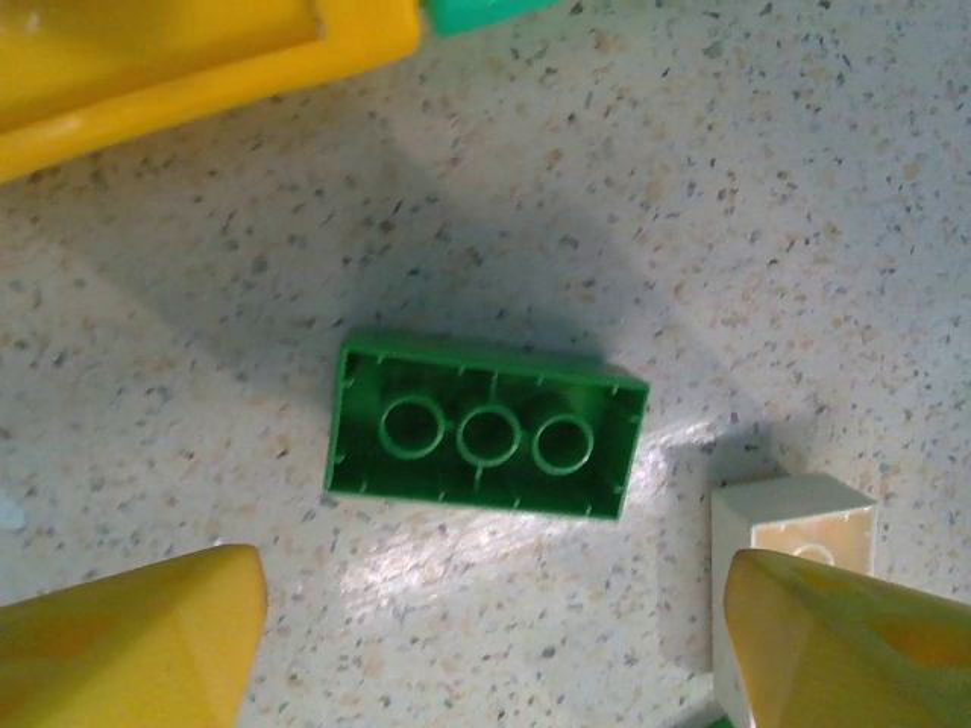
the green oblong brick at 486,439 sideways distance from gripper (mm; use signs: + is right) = -2
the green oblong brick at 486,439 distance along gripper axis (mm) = 38
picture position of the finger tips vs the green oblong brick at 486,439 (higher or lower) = lower
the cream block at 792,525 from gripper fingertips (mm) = 81
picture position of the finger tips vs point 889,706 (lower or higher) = higher
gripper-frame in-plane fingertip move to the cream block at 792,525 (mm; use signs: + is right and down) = [69, 22]
